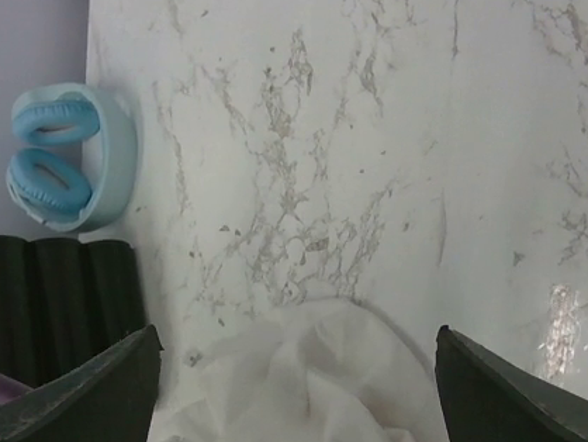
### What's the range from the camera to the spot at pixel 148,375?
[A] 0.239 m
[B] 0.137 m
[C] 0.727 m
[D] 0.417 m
[B] 0.137 m

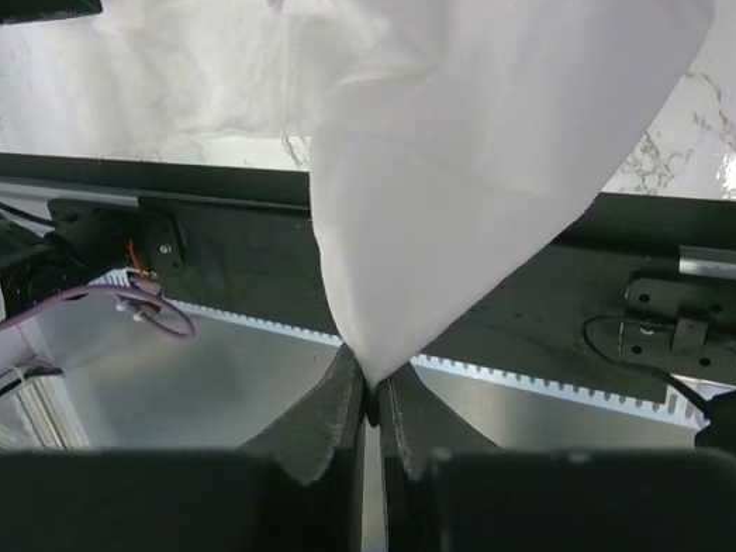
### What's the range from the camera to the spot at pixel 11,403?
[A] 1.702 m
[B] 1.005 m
[B] 1.005 m

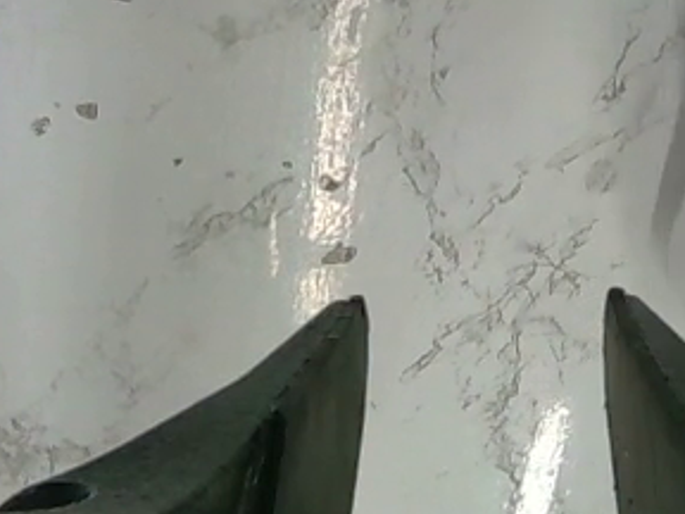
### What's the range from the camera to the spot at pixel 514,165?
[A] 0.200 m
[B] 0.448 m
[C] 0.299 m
[C] 0.299 m

